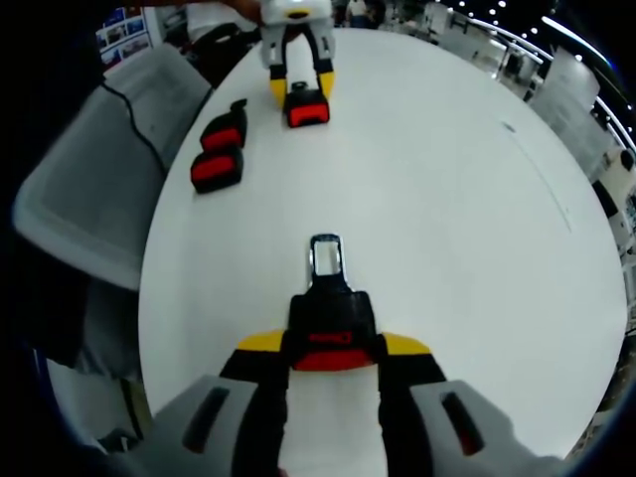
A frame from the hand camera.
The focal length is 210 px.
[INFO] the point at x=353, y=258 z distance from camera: 0.152 m
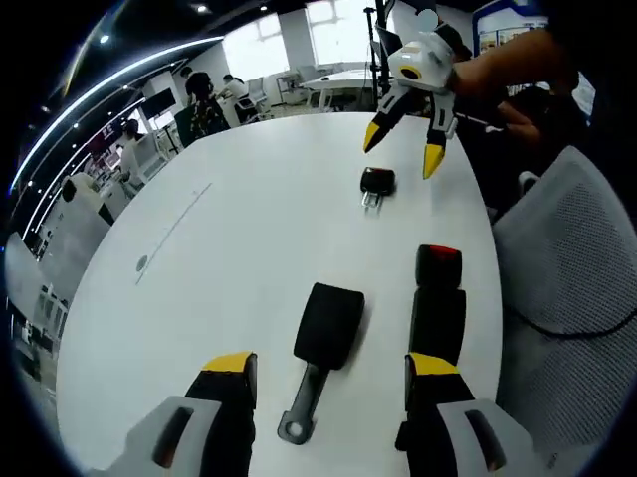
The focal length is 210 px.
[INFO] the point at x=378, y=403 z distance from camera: 0.148 m
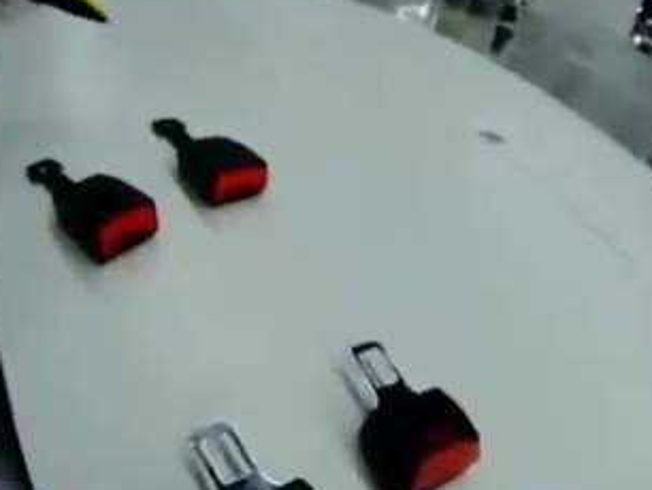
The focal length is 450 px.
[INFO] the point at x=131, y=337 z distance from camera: 0.228 m
